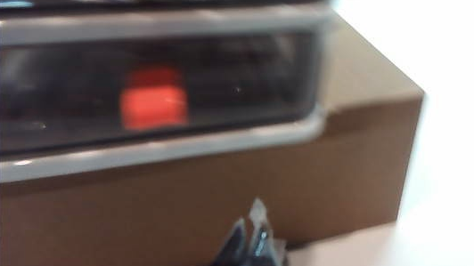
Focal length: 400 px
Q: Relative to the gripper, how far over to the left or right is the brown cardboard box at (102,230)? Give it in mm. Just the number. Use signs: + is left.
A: +76
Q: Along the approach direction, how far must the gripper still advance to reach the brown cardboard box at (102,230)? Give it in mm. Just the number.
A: 63
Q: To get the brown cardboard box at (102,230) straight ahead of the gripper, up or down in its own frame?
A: down
